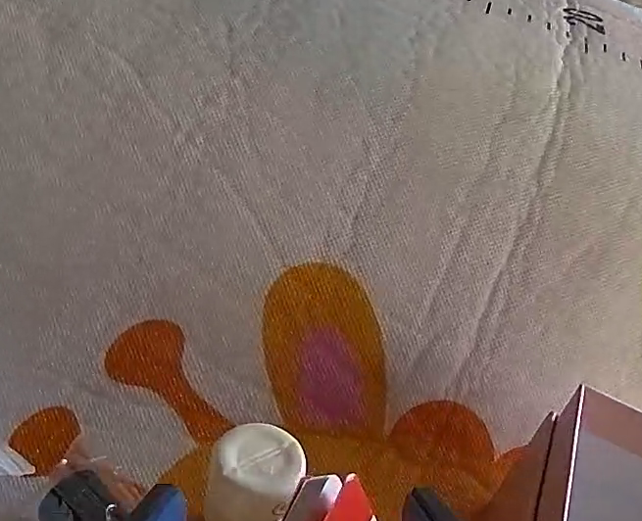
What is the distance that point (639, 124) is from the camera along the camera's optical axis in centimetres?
29.9

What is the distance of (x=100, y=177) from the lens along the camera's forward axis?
0.258m

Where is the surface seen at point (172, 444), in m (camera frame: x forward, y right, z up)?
(0.238, -0.050, -0.062)

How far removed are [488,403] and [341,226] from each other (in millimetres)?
86

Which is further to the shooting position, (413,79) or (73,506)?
(413,79)

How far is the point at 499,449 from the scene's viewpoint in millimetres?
260

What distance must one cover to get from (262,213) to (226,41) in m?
0.073

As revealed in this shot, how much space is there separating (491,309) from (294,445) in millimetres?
105

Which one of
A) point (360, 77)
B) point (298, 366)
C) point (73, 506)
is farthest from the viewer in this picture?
point (360, 77)

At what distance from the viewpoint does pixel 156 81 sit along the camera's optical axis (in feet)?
0.877

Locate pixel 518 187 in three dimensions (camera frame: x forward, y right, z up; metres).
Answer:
(0.280, 0.077, 0.029)

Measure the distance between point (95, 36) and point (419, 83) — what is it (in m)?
0.129

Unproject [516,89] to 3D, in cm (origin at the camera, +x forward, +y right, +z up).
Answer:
(29.1, 8.1, 7.2)

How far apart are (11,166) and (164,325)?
8.3 cm

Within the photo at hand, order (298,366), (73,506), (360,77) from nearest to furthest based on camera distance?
(73,506) → (298,366) → (360,77)

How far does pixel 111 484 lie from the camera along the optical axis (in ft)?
0.679

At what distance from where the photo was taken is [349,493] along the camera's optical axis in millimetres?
164

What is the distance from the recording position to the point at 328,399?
25.6cm

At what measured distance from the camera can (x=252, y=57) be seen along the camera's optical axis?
27.7 centimetres

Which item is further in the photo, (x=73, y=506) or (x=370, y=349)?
(x=370, y=349)

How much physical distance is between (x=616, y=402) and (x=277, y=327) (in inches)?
4.67

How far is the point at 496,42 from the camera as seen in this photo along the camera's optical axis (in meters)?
0.305

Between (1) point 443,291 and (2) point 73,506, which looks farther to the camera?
(1) point 443,291
